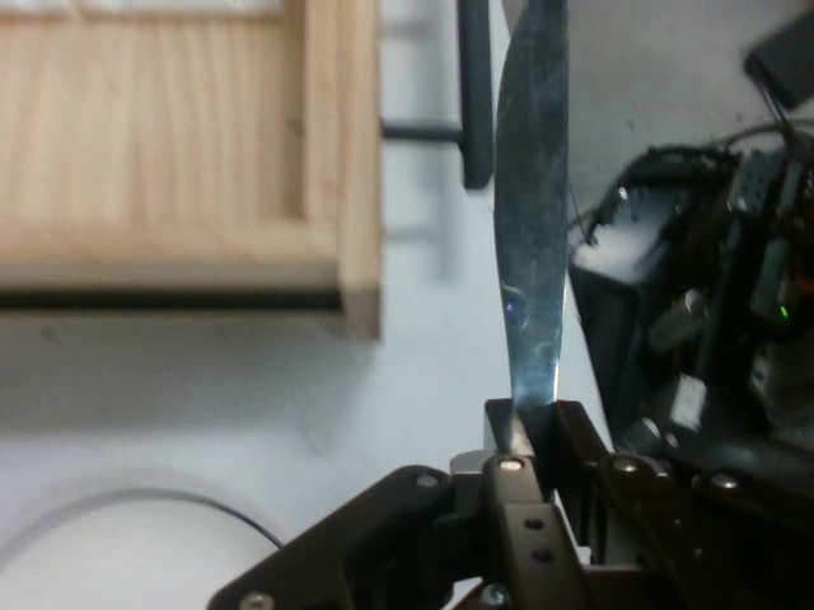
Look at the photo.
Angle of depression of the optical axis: 72 degrees
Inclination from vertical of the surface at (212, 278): 6 degrees
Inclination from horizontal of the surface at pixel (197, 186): 4 degrees
